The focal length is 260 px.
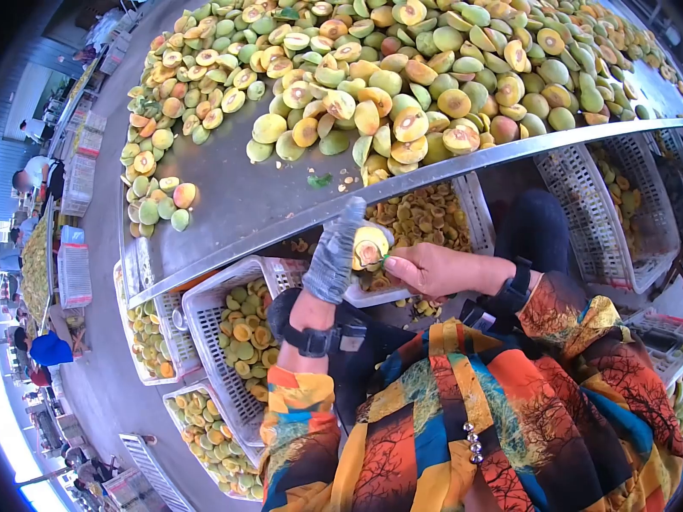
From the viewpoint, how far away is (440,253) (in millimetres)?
279

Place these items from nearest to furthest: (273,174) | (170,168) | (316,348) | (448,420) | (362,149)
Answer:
(448,420)
(316,348)
(362,149)
(273,174)
(170,168)

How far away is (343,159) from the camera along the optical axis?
1.492 ft

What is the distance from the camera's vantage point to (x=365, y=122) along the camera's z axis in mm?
367

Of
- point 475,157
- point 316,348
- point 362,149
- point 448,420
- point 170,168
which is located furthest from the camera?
point 170,168

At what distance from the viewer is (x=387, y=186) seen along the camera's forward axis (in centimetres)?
37.5

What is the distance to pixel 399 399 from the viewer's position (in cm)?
27.9

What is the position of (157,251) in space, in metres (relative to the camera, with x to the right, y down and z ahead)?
(-0.512, -0.016, 0.600)

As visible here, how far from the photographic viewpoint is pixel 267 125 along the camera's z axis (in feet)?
1.482

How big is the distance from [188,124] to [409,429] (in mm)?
786

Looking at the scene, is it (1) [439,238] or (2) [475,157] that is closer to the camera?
(2) [475,157]

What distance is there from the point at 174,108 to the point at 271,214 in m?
0.462

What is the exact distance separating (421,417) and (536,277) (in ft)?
0.654

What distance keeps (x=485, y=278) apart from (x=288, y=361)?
25.4 centimetres

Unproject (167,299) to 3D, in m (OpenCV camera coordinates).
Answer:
(-0.644, 0.153, 0.809)

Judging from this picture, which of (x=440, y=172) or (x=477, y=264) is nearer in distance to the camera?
(x=477, y=264)

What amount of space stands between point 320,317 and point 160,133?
694mm

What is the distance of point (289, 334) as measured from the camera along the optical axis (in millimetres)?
308

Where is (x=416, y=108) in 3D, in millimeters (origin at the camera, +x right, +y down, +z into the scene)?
(108, -221, 337)

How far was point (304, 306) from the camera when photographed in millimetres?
304

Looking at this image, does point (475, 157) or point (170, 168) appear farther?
point (170, 168)

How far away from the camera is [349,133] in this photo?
454 mm

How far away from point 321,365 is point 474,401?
0.198 meters
